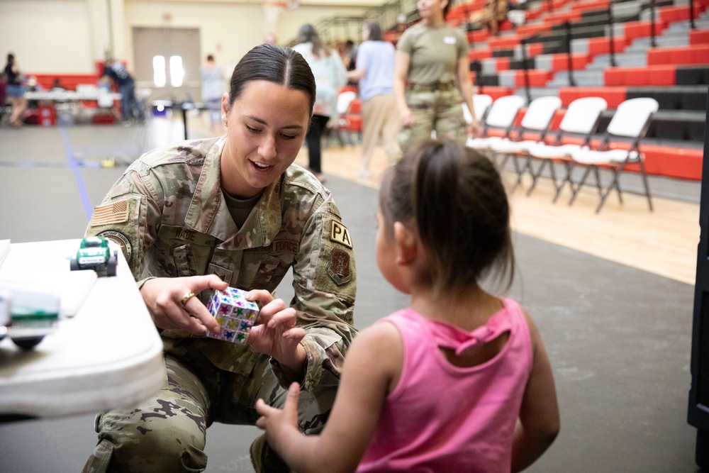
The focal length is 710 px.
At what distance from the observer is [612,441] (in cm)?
216

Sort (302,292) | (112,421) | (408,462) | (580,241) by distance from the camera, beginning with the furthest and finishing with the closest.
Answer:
(580,241)
(302,292)
(112,421)
(408,462)

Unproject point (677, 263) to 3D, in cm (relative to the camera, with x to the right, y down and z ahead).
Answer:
(189, 16, 418)

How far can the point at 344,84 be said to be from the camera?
7.77 meters

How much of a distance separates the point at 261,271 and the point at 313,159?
5.70m

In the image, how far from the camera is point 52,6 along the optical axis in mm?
19328

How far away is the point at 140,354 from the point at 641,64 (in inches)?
338

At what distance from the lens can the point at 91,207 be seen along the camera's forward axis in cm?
545

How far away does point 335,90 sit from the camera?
731 centimetres

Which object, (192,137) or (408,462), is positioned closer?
(408,462)

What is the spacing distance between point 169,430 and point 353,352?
0.49m

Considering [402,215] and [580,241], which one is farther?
[580,241]

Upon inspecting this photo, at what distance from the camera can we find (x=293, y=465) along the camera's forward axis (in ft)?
3.41

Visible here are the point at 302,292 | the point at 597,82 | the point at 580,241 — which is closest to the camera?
the point at 302,292

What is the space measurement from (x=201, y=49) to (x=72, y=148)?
12052mm

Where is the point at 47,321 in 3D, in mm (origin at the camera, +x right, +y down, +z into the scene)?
(-314, 87, 731)

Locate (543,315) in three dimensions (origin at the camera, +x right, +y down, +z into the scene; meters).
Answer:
(0.87, 0.36, 3.29)

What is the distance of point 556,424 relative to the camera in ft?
3.69

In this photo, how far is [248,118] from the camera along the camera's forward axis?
1429 millimetres

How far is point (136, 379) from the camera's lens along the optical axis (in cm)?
73

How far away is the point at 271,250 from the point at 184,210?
209 mm

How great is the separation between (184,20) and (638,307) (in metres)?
19.8

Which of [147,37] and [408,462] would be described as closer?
[408,462]
